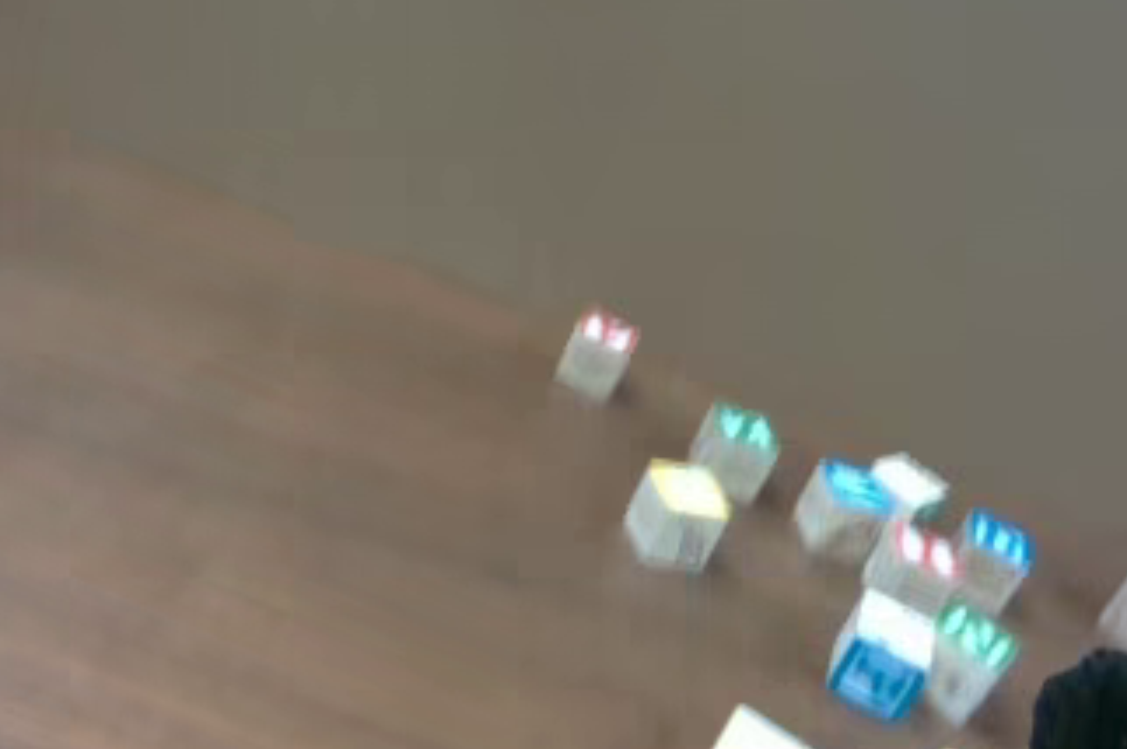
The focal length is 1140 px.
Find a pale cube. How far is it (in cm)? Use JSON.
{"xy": [677, 509], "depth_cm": 46.3}
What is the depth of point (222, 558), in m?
0.380
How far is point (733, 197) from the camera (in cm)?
61.1
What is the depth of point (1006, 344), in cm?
62.7
